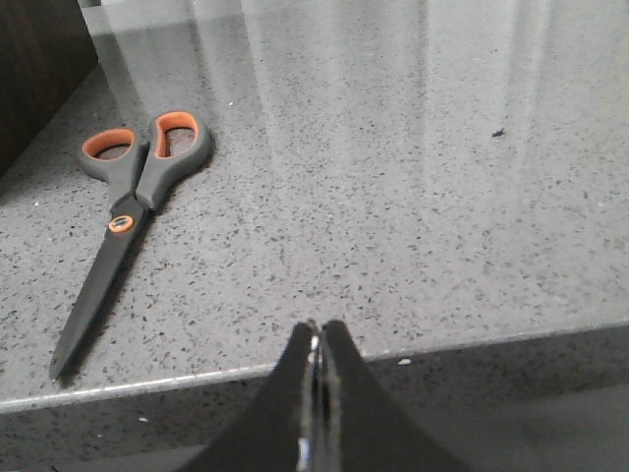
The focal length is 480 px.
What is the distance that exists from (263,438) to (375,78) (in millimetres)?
324

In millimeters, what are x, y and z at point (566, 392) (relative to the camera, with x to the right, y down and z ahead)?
(90, 60, 175)

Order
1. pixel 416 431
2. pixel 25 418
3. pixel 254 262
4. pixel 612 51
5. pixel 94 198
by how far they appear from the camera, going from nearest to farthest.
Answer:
pixel 416 431, pixel 25 418, pixel 254 262, pixel 94 198, pixel 612 51

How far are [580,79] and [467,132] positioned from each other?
105 millimetres

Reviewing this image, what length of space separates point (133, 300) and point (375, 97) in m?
0.211

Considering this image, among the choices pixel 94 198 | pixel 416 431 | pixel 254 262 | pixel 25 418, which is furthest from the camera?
pixel 94 198

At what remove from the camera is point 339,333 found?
106mm

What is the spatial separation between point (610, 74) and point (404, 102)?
5.40 inches

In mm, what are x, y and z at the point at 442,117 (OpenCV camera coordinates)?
(76, -66, 295)

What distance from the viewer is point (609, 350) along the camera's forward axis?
0.168m

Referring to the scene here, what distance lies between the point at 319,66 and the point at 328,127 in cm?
11.2

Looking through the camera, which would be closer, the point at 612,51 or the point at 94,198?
the point at 94,198

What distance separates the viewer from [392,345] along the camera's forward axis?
16.5 centimetres

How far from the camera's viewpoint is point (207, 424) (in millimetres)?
172

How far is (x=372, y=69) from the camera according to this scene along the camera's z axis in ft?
1.222

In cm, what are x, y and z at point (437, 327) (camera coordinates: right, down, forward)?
(4.2, 3.6, 16.9)

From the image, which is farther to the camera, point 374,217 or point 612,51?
point 612,51

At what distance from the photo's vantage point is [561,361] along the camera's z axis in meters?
0.169

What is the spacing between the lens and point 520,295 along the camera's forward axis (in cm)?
17.7

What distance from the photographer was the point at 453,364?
0.166 m

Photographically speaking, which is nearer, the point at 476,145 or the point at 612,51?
the point at 476,145

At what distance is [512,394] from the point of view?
0.573 ft

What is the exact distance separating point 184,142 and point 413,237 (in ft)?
0.556
